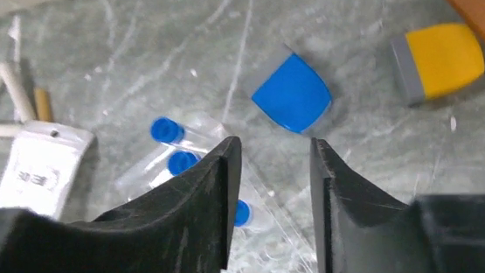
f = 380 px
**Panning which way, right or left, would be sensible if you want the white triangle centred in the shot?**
left

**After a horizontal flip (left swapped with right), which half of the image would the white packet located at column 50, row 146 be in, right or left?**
right

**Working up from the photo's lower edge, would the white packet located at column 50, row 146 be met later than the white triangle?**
no

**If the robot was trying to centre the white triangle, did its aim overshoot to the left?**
no

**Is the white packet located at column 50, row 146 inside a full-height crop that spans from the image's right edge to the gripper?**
no

